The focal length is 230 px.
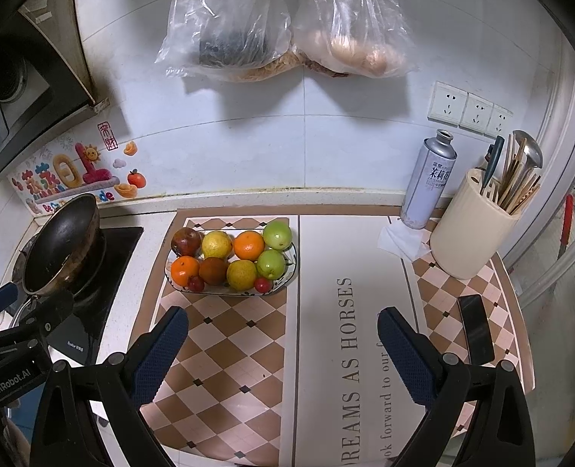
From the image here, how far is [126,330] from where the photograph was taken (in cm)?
37.6

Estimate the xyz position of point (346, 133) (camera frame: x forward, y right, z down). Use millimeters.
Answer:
(446, 122, -208)

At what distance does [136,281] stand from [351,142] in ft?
1.886

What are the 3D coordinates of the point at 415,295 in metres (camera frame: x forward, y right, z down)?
(0.409, 0.258, 0.121)

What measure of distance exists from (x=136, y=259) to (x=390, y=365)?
603 mm

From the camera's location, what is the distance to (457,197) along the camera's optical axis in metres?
0.377

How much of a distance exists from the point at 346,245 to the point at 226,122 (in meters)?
0.362

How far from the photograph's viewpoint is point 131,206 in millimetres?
584

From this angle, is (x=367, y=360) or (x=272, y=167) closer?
(x=367, y=360)

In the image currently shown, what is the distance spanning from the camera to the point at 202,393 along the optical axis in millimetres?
306

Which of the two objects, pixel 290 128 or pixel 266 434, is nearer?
pixel 266 434

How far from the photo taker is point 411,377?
2.79 inches

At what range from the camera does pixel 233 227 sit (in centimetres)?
54.9

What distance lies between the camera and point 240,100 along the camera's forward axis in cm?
39.3

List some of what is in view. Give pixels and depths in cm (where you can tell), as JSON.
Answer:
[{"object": "beige utensil holder", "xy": [474, 235], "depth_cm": 34.1}, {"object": "spray can", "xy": [428, 182], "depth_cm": 42.1}, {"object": "white patterned fruit dish", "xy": [287, 275], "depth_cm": 43.0}, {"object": "black phone", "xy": [476, 328]}]

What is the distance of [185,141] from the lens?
45.8 centimetres

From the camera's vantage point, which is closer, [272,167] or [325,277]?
[325,277]

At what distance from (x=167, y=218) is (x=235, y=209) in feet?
0.645
